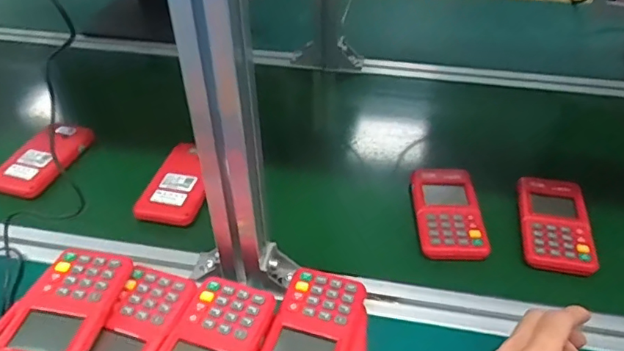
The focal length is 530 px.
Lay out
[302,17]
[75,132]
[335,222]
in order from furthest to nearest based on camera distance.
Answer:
[335,222] → [302,17] → [75,132]

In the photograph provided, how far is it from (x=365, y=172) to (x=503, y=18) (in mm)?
444

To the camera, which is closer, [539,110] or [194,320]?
[194,320]

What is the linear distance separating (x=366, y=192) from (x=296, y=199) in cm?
14.3

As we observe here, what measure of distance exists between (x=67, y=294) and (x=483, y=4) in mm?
1023

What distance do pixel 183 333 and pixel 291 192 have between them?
648 mm

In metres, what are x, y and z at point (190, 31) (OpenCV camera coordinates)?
(-0.077, -0.092, 0.339)

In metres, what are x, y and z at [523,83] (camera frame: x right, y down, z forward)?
(0.350, -0.152, 0.880)

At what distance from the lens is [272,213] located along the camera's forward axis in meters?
1.09

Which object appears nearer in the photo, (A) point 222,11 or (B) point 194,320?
(A) point 222,11

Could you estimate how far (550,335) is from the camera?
39.2cm

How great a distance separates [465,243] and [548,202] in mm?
127

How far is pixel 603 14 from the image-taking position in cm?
82.9

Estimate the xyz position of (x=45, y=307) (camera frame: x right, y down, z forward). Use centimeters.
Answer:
(-21.7, 10.7, 43.4)

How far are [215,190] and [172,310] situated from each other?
109mm

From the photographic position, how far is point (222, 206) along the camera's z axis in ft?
1.45

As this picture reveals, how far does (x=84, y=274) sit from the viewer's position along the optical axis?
45.4 cm

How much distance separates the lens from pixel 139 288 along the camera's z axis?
462mm

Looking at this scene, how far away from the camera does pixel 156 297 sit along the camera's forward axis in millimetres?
455

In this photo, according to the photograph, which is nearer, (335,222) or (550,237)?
(550,237)

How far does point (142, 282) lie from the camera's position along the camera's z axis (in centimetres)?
46.8

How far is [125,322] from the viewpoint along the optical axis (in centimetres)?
44.0

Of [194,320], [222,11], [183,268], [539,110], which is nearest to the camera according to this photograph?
[222,11]
